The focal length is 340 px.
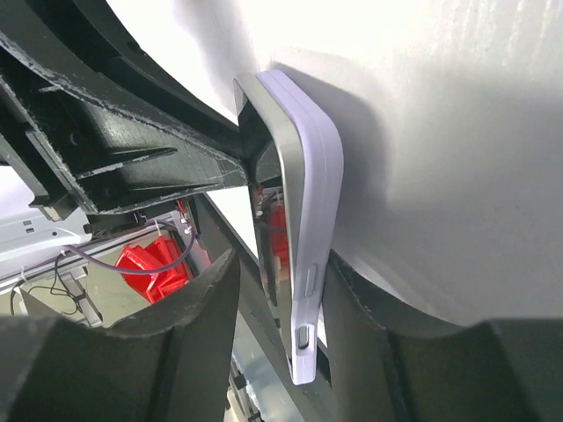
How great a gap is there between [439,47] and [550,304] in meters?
0.064

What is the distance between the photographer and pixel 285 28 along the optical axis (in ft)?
0.430

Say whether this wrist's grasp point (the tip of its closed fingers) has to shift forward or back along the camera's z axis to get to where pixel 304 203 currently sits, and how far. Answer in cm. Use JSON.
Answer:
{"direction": "back", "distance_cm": 4.8}

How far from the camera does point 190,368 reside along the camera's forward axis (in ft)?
0.223

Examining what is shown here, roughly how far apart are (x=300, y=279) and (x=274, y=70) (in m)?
0.086

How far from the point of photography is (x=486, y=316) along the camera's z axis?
94 millimetres

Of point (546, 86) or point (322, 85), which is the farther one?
point (322, 85)

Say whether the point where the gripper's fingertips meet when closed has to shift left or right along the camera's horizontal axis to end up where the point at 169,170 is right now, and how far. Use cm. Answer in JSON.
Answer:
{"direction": "left", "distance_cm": 5.3}

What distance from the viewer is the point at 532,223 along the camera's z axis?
0.073 meters

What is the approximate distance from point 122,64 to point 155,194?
0.203 ft

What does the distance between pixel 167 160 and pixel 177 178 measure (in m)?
0.011

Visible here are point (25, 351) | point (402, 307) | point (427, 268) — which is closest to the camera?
point (25, 351)

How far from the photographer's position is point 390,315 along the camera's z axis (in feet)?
0.255

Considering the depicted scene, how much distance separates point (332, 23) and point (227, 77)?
11.1 centimetres

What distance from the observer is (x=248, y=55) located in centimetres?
16.8

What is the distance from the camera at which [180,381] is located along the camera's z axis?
0.204 ft

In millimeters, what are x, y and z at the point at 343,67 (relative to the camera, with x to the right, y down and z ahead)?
(20, -48, 109)

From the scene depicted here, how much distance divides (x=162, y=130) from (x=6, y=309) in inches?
35.31

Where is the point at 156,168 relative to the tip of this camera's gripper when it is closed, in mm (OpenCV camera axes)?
(-60, -41, 17)

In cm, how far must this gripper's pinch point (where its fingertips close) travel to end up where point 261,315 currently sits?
20.9

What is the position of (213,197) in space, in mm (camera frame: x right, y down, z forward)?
(-74, -19, 366)

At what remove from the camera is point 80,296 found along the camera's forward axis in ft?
2.932

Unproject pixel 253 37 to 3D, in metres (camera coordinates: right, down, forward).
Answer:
(-0.013, -0.082, 0.156)

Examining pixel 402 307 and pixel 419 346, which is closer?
pixel 419 346

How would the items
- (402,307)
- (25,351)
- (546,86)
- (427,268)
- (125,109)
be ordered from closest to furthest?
(25,351) → (546,86) → (402,307) → (427,268) → (125,109)

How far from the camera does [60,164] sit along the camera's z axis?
0.154 meters

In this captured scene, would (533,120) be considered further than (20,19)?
No
